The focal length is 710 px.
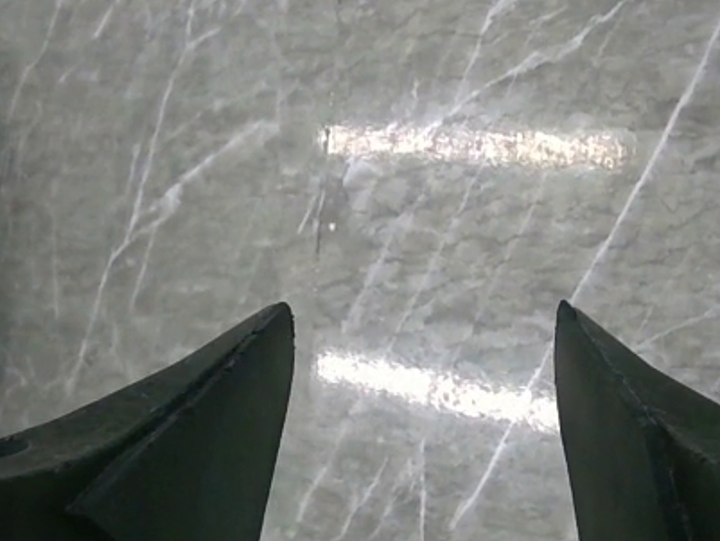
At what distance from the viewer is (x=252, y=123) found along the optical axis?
427 mm

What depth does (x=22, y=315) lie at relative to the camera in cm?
54.0

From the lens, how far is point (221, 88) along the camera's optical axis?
0.439 meters

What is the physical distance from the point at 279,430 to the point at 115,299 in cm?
38.1

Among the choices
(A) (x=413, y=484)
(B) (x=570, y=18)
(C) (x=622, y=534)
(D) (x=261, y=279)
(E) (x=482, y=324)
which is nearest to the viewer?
(C) (x=622, y=534)

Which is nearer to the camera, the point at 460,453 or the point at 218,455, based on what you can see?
the point at 218,455

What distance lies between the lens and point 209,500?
4.03 inches

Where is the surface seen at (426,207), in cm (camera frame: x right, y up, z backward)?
(3.6, 3.3, -37.1)

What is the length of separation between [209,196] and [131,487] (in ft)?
1.248

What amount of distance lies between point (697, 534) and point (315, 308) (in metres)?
0.355

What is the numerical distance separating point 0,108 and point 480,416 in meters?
0.420

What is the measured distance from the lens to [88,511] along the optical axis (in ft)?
0.229

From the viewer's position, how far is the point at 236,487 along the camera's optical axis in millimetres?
114

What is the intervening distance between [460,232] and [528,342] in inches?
2.59

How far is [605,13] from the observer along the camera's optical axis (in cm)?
31.9

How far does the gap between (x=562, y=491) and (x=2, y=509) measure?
32.3 centimetres

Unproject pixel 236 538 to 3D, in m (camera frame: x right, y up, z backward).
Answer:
(-0.019, -0.042, -0.115)

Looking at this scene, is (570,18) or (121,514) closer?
(121,514)

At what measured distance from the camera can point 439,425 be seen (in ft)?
1.224

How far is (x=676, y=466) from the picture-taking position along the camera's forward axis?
66 millimetres

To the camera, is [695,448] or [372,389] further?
[372,389]

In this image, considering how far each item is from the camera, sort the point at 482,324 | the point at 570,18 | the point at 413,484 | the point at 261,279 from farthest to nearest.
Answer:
the point at 261,279 > the point at 413,484 > the point at 482,324 > the point at 570,18

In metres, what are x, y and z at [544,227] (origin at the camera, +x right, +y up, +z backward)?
(0.091, 0.021, -0.339)
